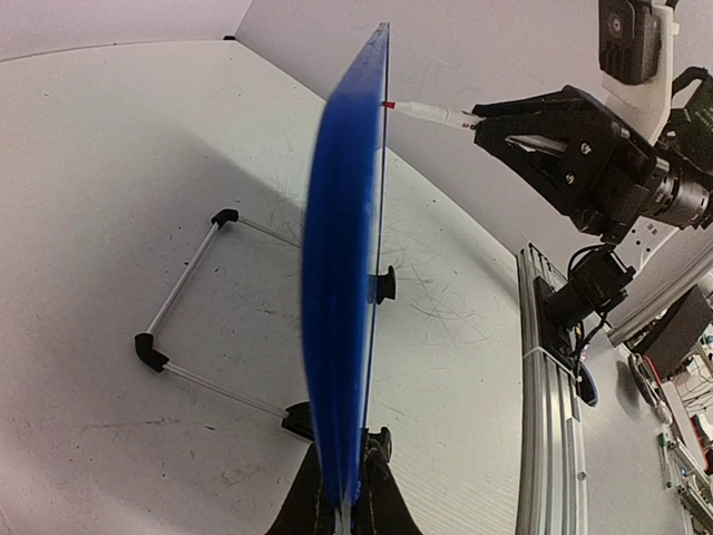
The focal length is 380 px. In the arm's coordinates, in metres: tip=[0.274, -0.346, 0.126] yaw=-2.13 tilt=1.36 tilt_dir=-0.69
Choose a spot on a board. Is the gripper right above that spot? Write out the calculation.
Board: at (345, 279)
Spot straight below the gripper: (225, 517)
Error right in the picture ≈ -0.036 m, after correcting for the viewing angle (in raw pixels, the point is right of the landing spot)
Error up in the picture ≈ -0.008 m, after correcting for the viewing angle (in raw pixels, the point is above the landing spot)
Picture right, in the arm's axes = (cos(yaw), sin(yaw)) = (cos(-2.13), sin(-2.13)) = (-0.531, -0.848)
Picture up, in the arm's axes = (-sin(yaw), cos(yaw)) = (0.848, -0.531)
Move = error right × picture right + error up × picture up = -0.036 × (-0.531, -0.848) + (-0.008) × (0.848, -0.531) = (0.012, 0.035) m
Goal = tip + move = (0.274, -0.346) + (0.012, 0.035) = (0.286, -0.311) m
Distance to move = √(0.012² + 0.035²) = 0.037 m
Lined up (within 0.02 m)? 0.037 ≥ 0.02, so no
